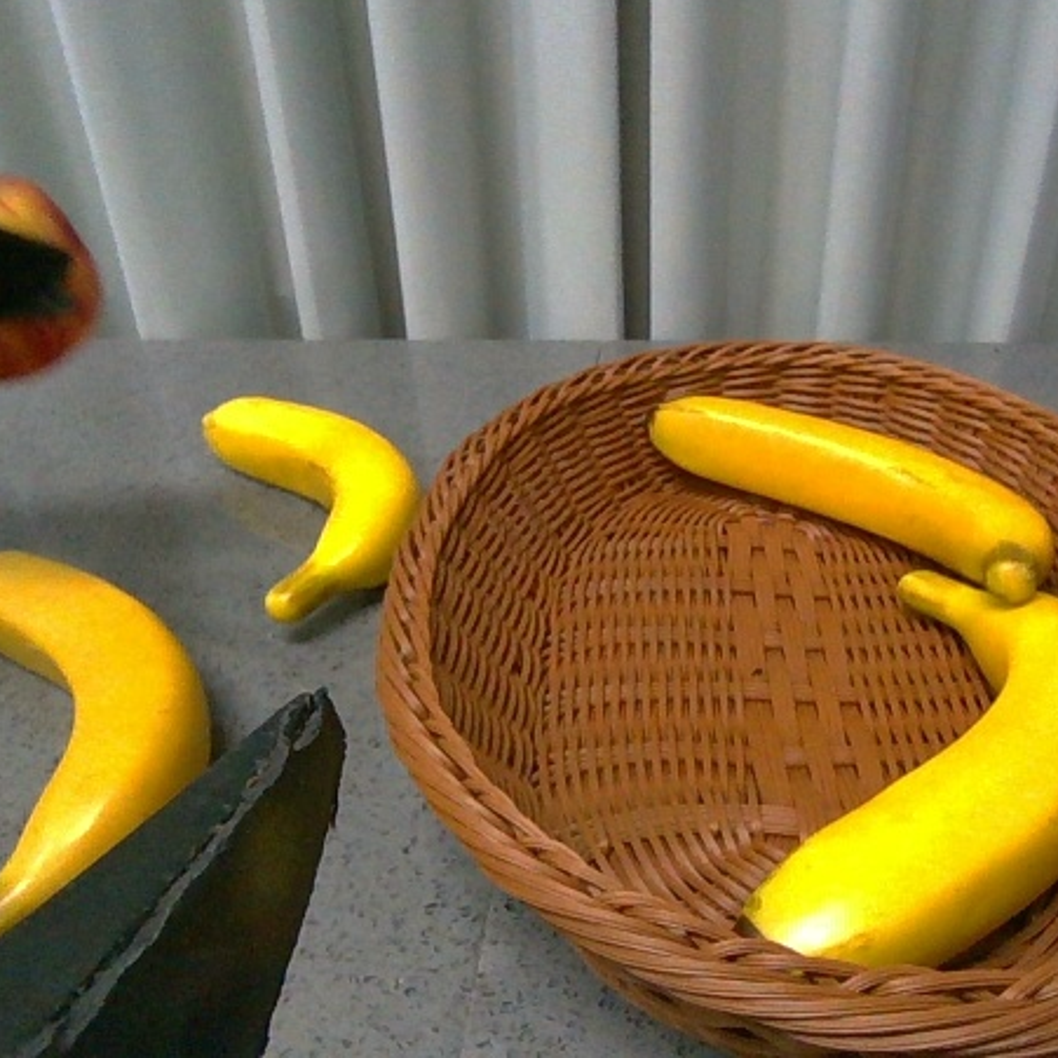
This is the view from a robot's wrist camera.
Q1. Set the gripper width for the yellow banana @ (883, 484): how wide is it? Reply in plain English.
A1. The physical width of the yellow banana @ (883, 484) comes out to 0.038 m.

Q2. Kindly provide the distance between the yellow banana @ (883, 484) and the apple basket @ (653, 672). Reply in plain English.
A2. A straight line from the yellow banana @ (883, 484) to the apple basket @ (653, 672) would be 0.125 m long.

